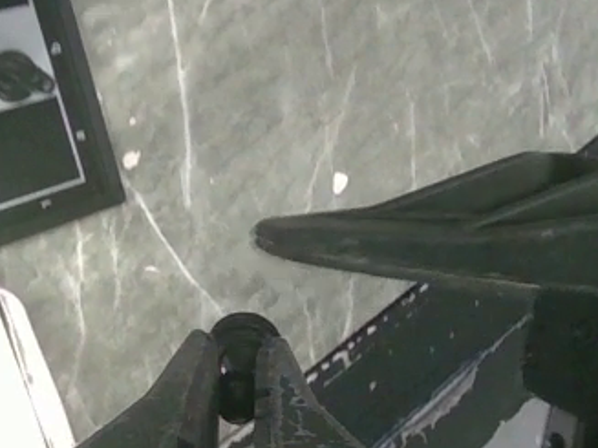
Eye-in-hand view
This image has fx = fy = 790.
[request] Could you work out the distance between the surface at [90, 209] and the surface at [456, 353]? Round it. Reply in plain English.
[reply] The distance is about 23 centimeters.
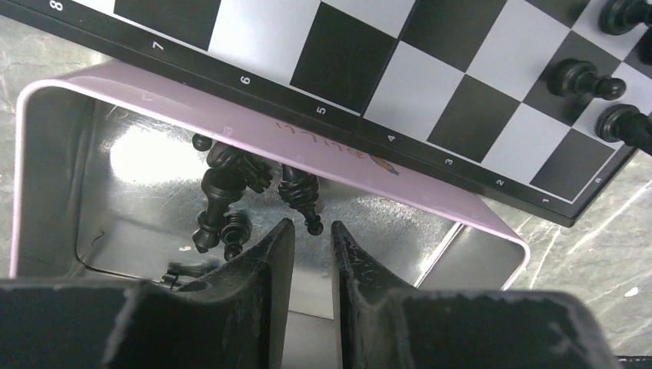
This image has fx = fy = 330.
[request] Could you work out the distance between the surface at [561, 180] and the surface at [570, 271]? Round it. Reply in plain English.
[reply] The distance is about 10 centimeters.
